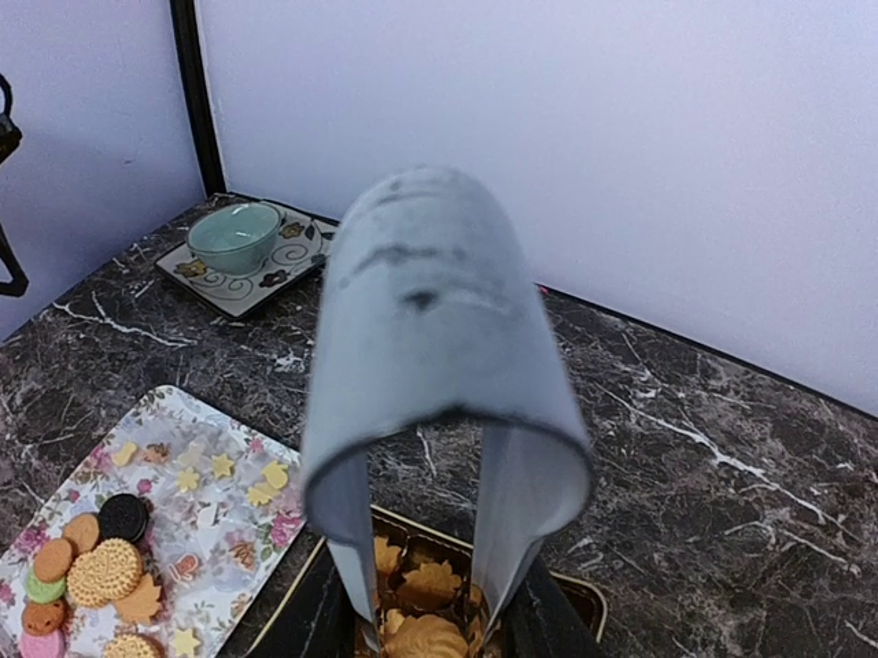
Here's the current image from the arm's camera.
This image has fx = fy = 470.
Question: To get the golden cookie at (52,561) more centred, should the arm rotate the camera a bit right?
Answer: no

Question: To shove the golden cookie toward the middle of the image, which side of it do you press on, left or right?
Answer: left

